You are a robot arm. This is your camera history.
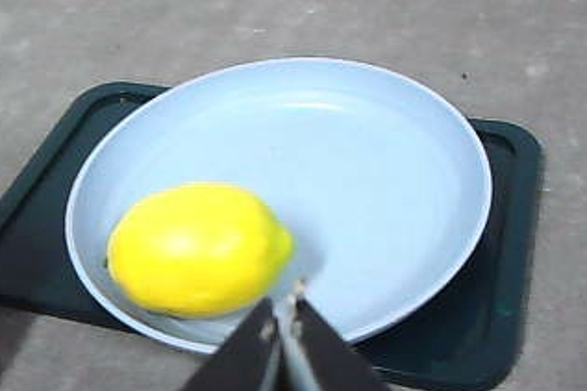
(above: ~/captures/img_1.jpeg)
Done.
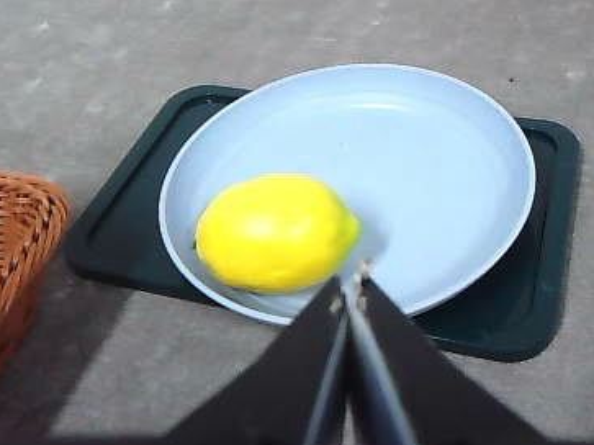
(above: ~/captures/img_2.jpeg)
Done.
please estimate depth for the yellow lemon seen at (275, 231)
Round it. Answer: The distance between the lens and the yellow lemon seen at (275, 231) is 34 cm.
